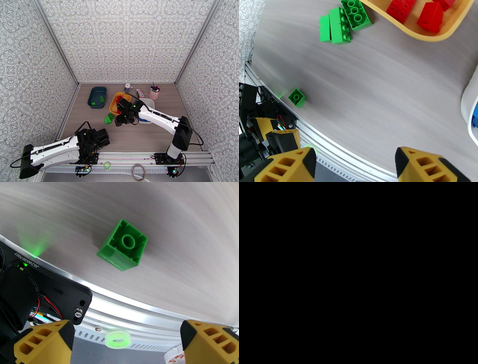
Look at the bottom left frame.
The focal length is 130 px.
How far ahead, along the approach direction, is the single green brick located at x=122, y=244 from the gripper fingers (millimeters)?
44 mm or so.
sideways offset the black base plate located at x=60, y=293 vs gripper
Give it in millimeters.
Something like 82 mm to the left.
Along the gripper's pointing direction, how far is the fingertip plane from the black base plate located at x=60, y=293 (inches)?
2.2 in from the fingertips.
